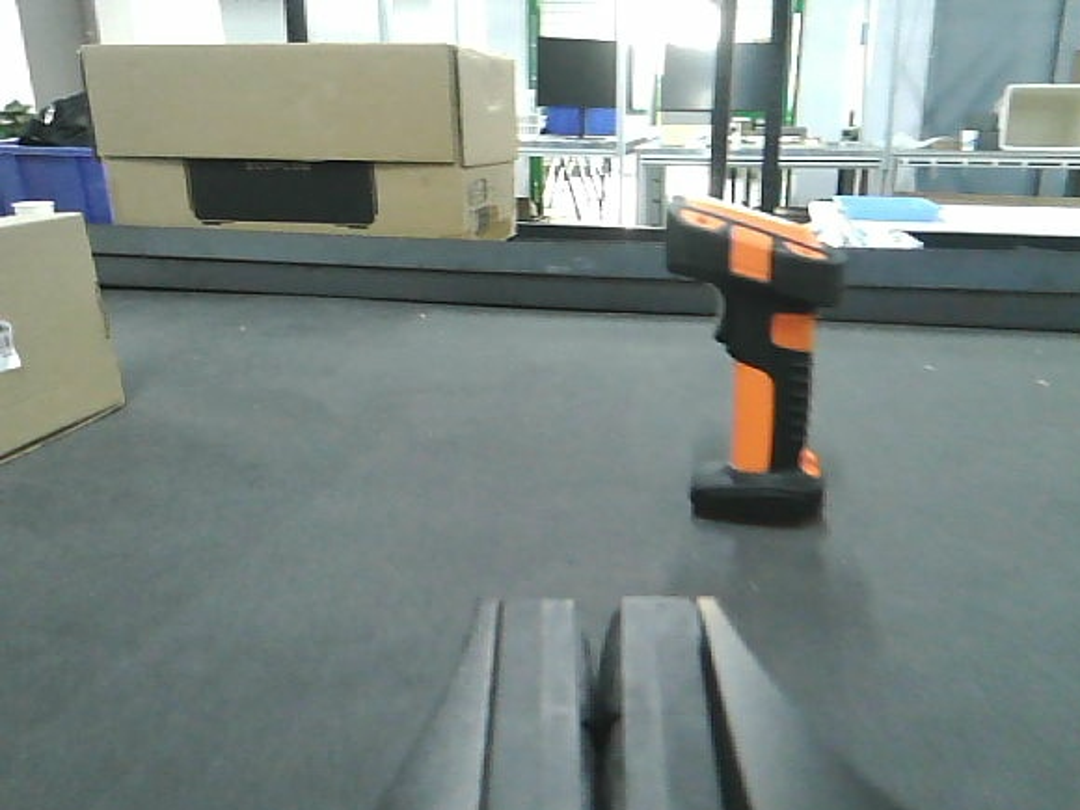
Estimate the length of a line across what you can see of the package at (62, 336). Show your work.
Real size ≈ 16.0 cm
Endpoints: (62, 215), (62, 431)
Apparent size = 431 - 215 = 216 px
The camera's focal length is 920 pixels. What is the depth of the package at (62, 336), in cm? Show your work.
Distance from the camera = focal length · real size / apparent size = 920 · 16.0 / 216 = 68.1 cm
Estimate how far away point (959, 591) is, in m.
0.479
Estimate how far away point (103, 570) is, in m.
0.494
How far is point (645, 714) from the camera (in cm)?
9.6
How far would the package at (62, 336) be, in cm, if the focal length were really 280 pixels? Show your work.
Distance from the camera = focal length · real size / apparent size = 280 · 16.0 / 216 = 20.7 cm
